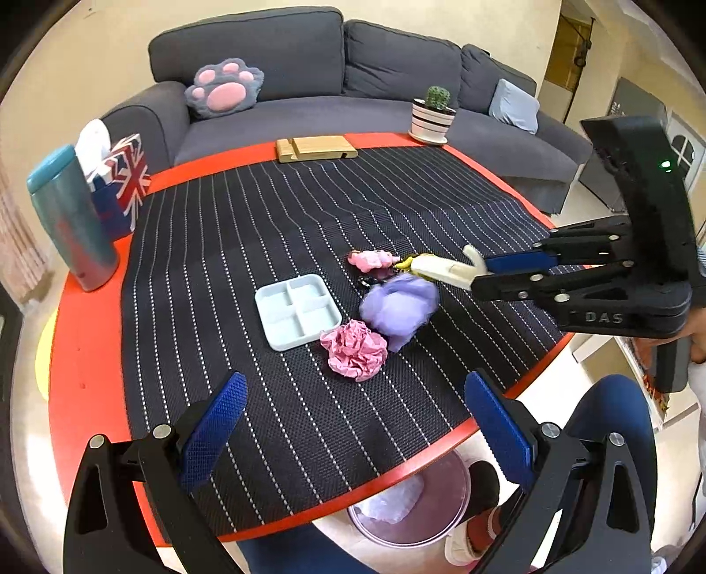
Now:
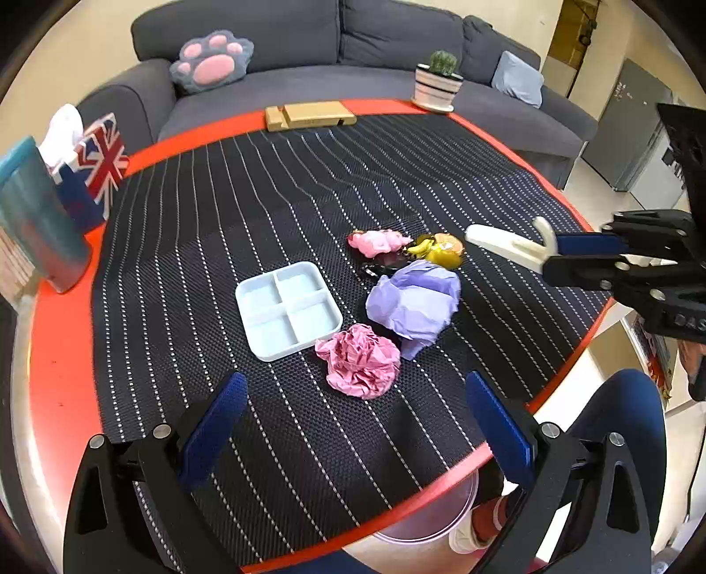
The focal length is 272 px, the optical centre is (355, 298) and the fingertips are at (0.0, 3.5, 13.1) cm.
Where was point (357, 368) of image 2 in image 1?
[352, 351]
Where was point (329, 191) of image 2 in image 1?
[333, 217]
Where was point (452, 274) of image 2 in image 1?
[431, 284]
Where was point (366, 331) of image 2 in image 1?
[360, 325]
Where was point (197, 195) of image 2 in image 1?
[218, 215]
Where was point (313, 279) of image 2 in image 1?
[318, 287]
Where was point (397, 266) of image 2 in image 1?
[387, 279]
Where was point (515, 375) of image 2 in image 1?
[490, 370]
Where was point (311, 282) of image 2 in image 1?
[317, 290]
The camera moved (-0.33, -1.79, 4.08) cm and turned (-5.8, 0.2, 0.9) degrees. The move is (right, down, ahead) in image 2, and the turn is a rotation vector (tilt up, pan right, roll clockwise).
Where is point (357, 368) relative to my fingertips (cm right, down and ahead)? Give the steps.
Match in image 1: (352, 351)
Lens distortion: small
With the camera's turn undone = (352, 351) rotated by (5.8, -0.2, -0.9) degrees = (352, 323)
Disparity in y = 323 − 368 = -45 px
Pixels from centre = 323 − 298 = 25 px
Depth = (focal length × move down − pixels from centre × move ahead) / disparity = (272 × (-1.79) − 25 × 4.08) / (-45) = (-486.88 − 102) / (-45) = -588.88 / (-45) = 13.1 cm
Right of the camera = (x − centre x) × depth / focal length = (357 − 355) × 13.1 / 272 = 0.1 cm
Down from the camera = (y − centre y) × depth / focal length = (368 − 298) × 13.1 / 272 = 3.4 cm
Offset = (right, down, depth) − fingertips = (0.1, 3.4, 13.1) − (0.0, 3.5, 13.1) = (0.1, -0.1, 0.0) cm
Would closing now pinch that exact spot? yes
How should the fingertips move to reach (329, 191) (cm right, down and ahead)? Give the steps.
Match in image 1: (333, 217)
Lens distortion: small
With the camera's turn undone = (333, 217) rotated by (5.8, -0.2, -0.9) degrees = (330, 186)
Disparity in y = 186 − 191 = -5 px, too small to triangulate
Estimated depth ≈ 23.1 cm
Right of the camera ≈ -2.3 cm
Down from the camera ≈ -9.7 cm
Offset = (right, down, depth) − fingertips = (-2.3, -9.7, 23.1) − (0.0, 3.5, 13.1) = (-2.3, -13.2, 10.0) cm
Would closing now pinch that exact spot? no
